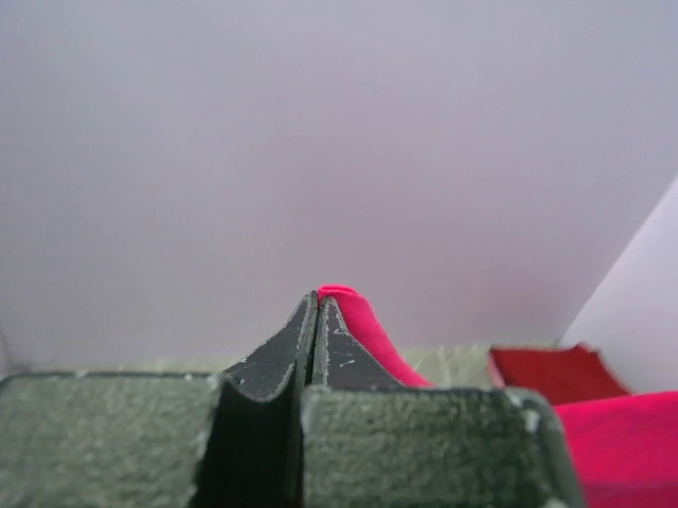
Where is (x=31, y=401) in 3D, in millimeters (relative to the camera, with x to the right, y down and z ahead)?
(-24, 11, 32)

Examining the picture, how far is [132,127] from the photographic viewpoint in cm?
53.5

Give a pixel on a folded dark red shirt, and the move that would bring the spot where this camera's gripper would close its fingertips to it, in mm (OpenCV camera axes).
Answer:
(556, 373), offset (454, 220, 691)

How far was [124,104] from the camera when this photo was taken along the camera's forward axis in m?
0.518

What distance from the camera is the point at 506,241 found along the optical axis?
81.1 cm

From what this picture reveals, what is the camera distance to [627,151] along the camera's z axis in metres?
0.745

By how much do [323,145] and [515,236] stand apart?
43.7 centimetres

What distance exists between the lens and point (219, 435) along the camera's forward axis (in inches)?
1.51

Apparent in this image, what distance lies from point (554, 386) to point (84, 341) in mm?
879

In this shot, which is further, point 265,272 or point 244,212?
point 265,272

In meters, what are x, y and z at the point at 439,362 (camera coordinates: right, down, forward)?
(0.223, 0.233, 0.911)

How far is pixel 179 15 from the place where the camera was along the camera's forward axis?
47.7cm

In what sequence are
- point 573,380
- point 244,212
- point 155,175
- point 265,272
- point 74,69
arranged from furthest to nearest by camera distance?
point 573,380
point 265,272
point 244,212
point 155,175
point 74,69

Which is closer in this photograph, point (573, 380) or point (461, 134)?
point (461, 134)

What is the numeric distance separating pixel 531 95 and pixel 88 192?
668mm

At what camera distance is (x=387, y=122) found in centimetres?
61.0

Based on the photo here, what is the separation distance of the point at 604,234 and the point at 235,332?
30.80 inches

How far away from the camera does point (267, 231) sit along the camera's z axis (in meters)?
0.674
